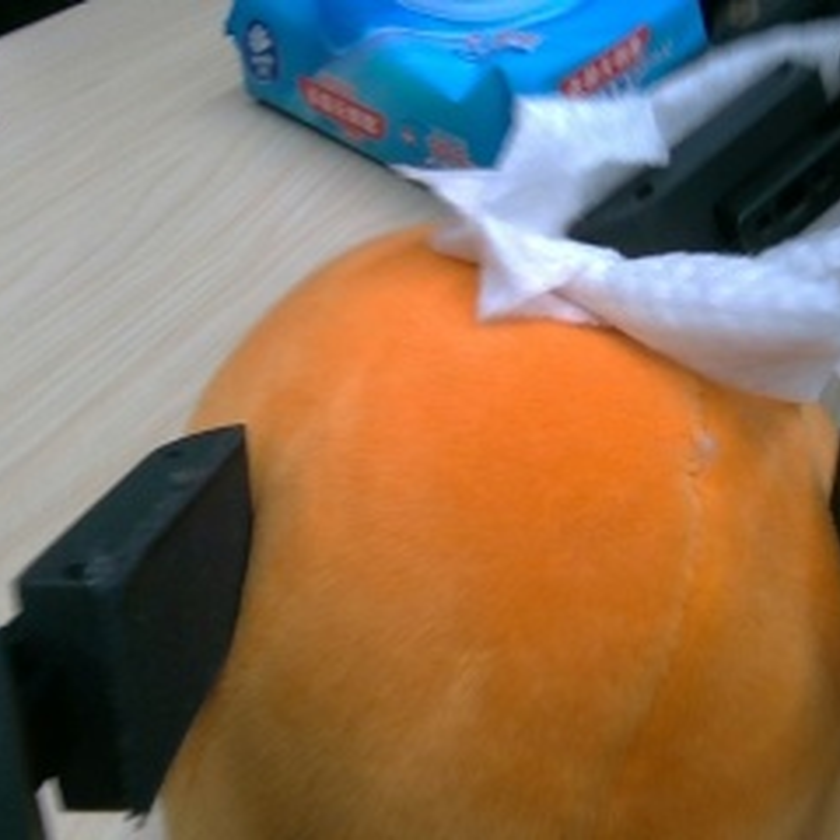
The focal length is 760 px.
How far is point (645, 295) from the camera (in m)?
0.100
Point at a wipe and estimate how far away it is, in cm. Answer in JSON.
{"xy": [757, 320], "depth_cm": 9.6}
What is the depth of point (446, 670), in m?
0.080
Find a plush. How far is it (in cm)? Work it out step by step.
Location: (547, 656)
Edges: (257, 535), (834, 535)
Apparent size = 834 − 257 = 577 px
Physical size ≈ 6.8 cm
Distance = focal length × physical size / apparent size = 760 × 6.8 / 577 = 9.0 cm
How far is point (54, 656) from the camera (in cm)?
6.1
